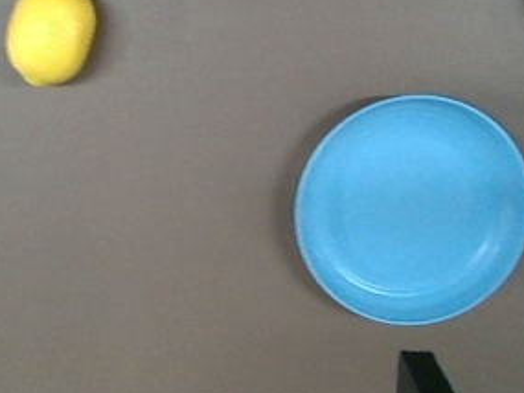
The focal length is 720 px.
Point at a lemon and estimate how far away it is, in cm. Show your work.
Pixel: (50, 30)
Edges: (12, 15), (94, 42)
Span in pixels = √((94 - 12)² + (42 - 15)²) = 86 px
True span ≈ 6.4 cm
Depth = focal length × true span / span in pixels = 720 × 6.4 / 86 = 53.6 cm
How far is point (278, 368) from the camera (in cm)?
63.3
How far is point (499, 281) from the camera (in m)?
0.602
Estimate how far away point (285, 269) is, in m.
0.620
